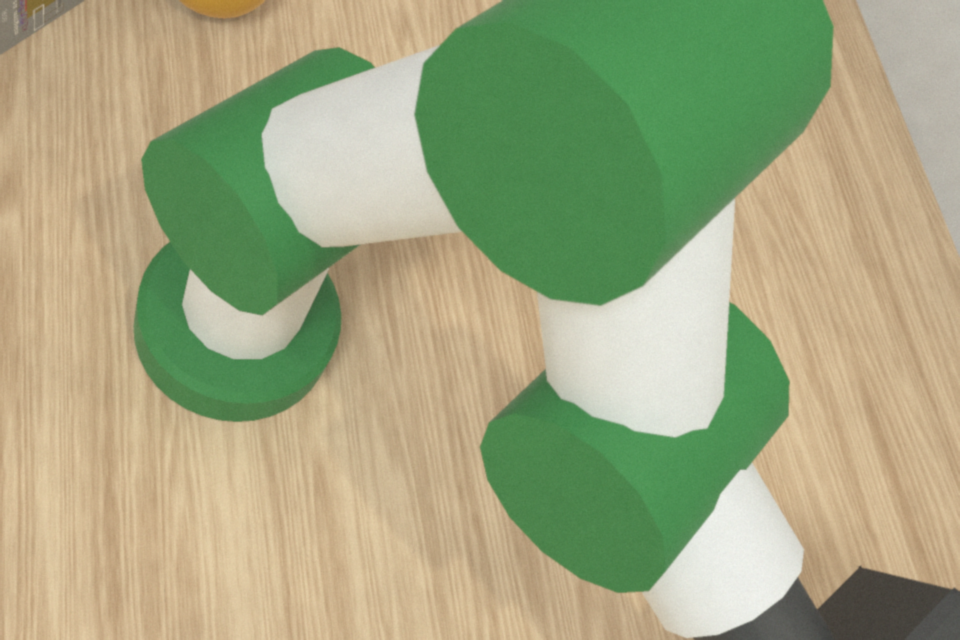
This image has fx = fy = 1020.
Q1. Verify: the point at (252,369) has smaller depth from the camera than the point at (539,378). Answer in JSON.
A1. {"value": false}

Q2. Give the depth of the point at (692,339) relative to the camera. Answer in meters. Answer in JSON.
A2. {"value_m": 0.304}

Q3. Report the depth value at the point at (319,295). Answer in meters. Answer in JSON.
A3. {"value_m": 0.535}

Q4. What distance is there between the point at (682,152) and the point at (319,295) (meters)? Answer in JSON.
A4. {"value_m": 0.333}

Q5. Compute the depth of the point at (256,129) in camera coordinates. Answer in meters. Answer in JSON.
A5. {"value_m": 0.376}

Q6. From the camera, how far is the point at (201,313) (meters)? Answer in JSON.
A6. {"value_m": 0.481}

Q7. What is the depth value of the point at (682,152) (meters)? Answer in JSON.
A7. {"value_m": 0.230}

